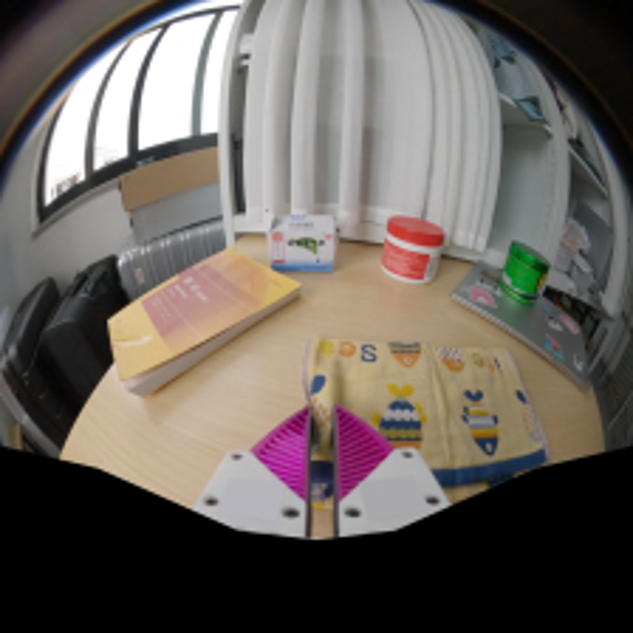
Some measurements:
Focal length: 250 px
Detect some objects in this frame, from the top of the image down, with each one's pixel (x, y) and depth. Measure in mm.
- cardboard box: [199, 168]; 556 mm
- white small box: [298, 241]; 358 mm
- white red-lidded jar: [413, 247]; 331 mm
- silver suitcase: [142, 267]; 585 mm
- yellow book: [165, 332]; 235 mm
- yellow patterned cloth: [467, 411]; 186 mm

